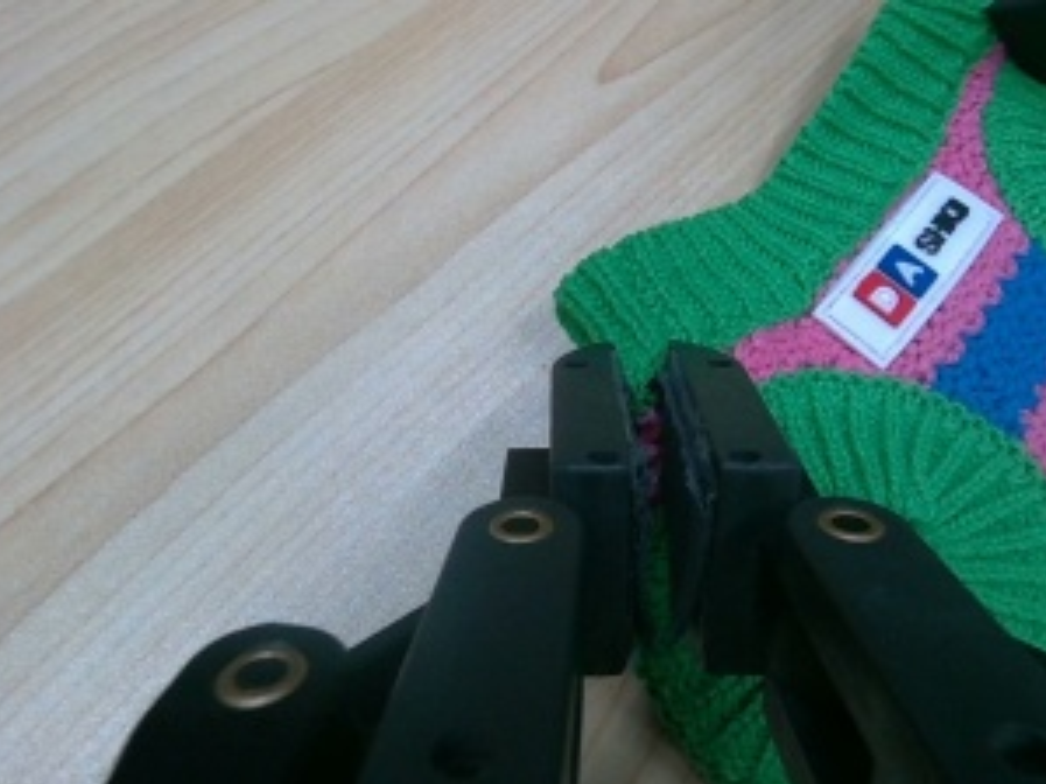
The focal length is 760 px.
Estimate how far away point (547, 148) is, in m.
0.143
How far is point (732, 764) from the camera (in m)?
0.085
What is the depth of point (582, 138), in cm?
14.4
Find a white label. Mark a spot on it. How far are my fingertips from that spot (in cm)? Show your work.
Where the fingertips would meet: pixel (655, 434), depth ~ 11.2 cm
White label: pixel (904, 271), depth ~ 11.4 cm
Forward = object depth - fingertip depth = 11.4 - 11.2 = 0.2 cm
Right of the fingertips ~ 3.8 cm
Down from the fingertips ~ -2.4 cm
Total distance = sqrt(forward**2 + right**2 + down**2) = sqrt(0.2**2 + 3.8**2 + (-2.4)**2) = 4.5 cm
